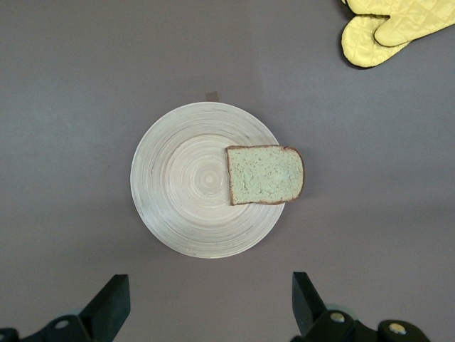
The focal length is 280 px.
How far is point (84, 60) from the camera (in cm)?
53.9
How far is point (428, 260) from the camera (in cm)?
57.3
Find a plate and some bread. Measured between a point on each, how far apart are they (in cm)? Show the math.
Plate: at (179, 167), depth ≈ 55.4 cm
Bread: at (266, 174), depth ≈ 51.1 cm
Offset in the image plane ≈ 16.9 cm
Depth offset = 55.4 - 51.1 = 4.3 cm
Total distance = √(offset in the image plane² + depth offset²) = √(16.9² + 4.3²) = 17.4 cm
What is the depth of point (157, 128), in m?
0.521
